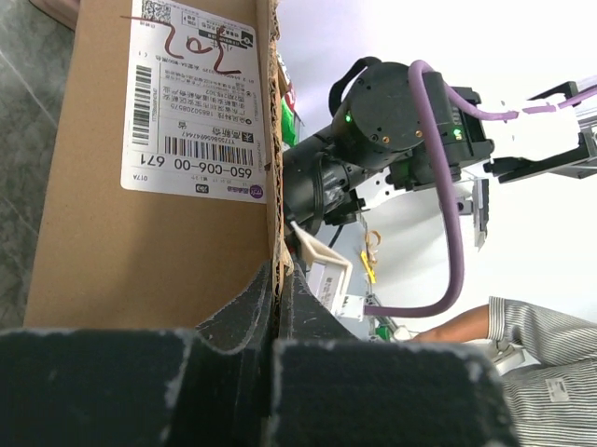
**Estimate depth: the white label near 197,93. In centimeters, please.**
18 cm

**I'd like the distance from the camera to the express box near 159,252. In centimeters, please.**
16 cm

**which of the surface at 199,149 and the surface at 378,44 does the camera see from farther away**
The surface at 378,44

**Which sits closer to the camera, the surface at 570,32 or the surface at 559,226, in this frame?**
The surface at 570,32

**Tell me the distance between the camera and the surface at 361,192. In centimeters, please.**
60 cm

